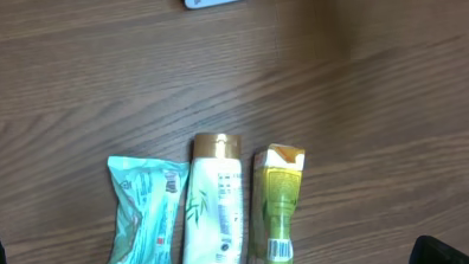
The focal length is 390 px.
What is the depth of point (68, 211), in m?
0.393
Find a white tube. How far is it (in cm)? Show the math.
Location: (213, 227)
Edges: (185, 233), (242, 236)
Apparent size = √((242 - 185)² + (236 - 233)²) = 57 px
Real size ≈ 5.5 cm
Depth = focal length × real size / apparent size = 390 × 5.5 / 57 = 37.6 cm
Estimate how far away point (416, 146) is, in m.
0.466
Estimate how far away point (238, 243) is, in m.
0.370
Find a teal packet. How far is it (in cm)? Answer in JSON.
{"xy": [147, 179], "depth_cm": 38.4}
